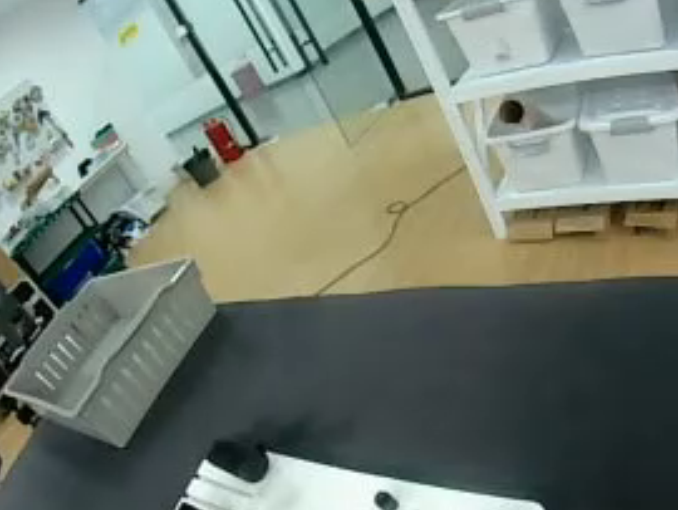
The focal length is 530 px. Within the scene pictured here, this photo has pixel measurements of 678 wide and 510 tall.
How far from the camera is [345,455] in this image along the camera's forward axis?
36.5cm

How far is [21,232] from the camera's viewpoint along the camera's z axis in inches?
147.62

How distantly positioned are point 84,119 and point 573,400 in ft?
16.748

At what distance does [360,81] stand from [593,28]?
8.820 ft

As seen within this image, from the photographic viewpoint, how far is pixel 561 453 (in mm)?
276

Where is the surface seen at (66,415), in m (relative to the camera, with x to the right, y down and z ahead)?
(-0.308, 0.156, 0.513)

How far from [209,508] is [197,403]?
155mm

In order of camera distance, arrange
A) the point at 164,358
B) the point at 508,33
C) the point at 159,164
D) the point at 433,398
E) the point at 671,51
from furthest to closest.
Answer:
the point at 159,164, the point at 508,33, the point at 671,51, the point at 164,358, the point at 433,398

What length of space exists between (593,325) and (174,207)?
447.0 cm

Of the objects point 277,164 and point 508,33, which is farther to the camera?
point 277,164

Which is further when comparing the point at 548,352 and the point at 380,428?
the point at 380,428

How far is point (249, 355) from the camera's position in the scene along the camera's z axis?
1.778 feet

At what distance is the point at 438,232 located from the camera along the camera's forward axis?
2061 mm

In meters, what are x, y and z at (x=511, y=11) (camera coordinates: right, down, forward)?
(0.430, -0.697, 1.314)

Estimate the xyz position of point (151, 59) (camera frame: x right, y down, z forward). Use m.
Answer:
(-1.827, -1.910, 4.631)

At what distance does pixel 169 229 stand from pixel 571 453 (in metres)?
4.022

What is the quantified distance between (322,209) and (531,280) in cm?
141.8

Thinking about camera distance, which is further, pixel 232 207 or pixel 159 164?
pixel 159 164

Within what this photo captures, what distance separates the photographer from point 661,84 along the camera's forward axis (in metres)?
1.356

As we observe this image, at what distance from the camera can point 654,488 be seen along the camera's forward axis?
22.6cm

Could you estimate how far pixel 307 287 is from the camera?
2.227m

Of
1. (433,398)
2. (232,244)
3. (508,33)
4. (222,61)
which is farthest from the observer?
(222,61)

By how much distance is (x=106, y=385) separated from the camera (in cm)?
52.5
